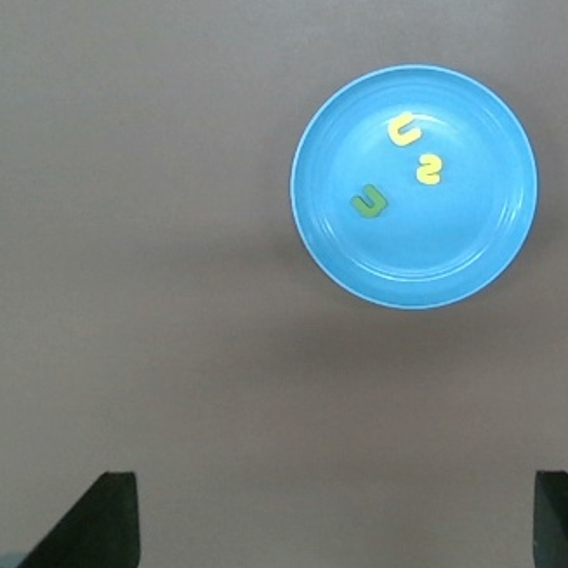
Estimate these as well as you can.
The approach depth from the fingertips to the blue plate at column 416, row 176 is about 39.8cm.
Relative to the gripper, the blue plate is on the right.
Aligning the fingers with the blue plate, as seen in the wrist camera, takes a vertical move of 7.3cm up.
